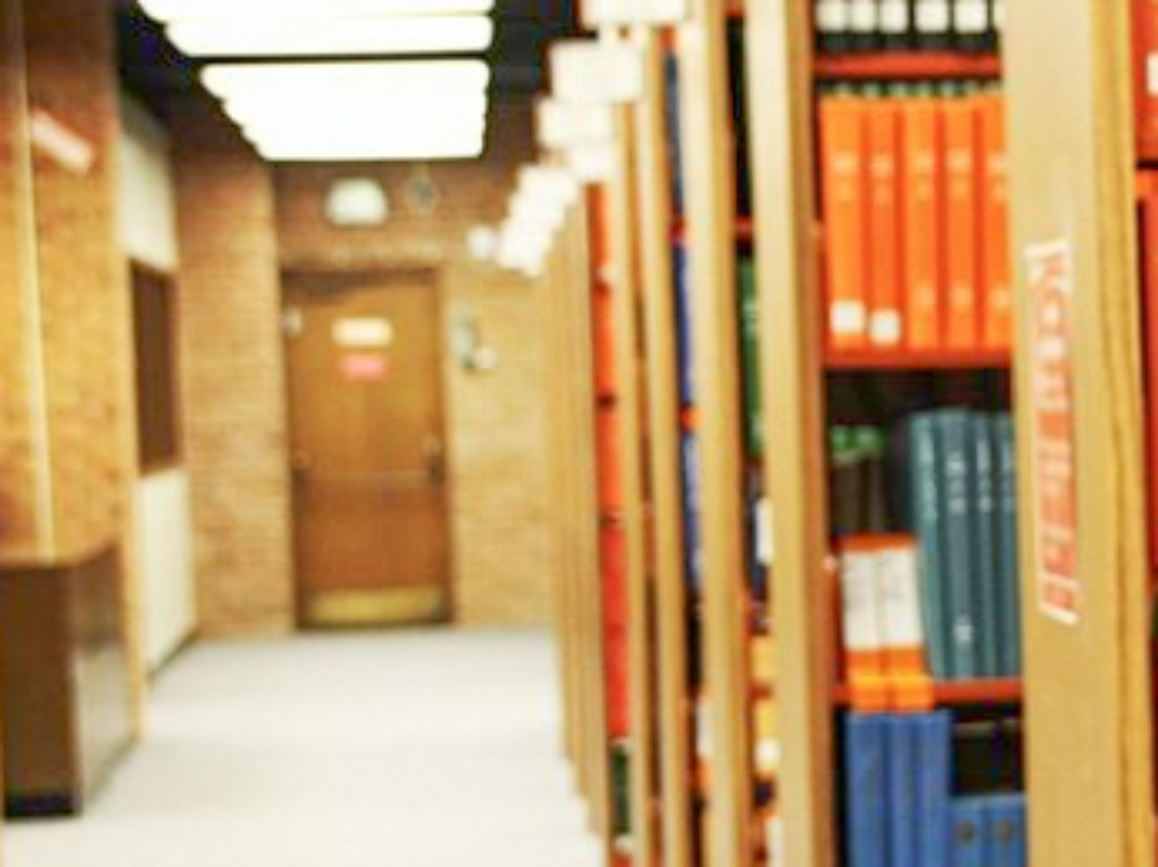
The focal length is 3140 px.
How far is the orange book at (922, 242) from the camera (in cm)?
414.1
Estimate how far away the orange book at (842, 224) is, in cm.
411.3
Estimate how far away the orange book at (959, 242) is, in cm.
416.4
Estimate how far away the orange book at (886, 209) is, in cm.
412.9
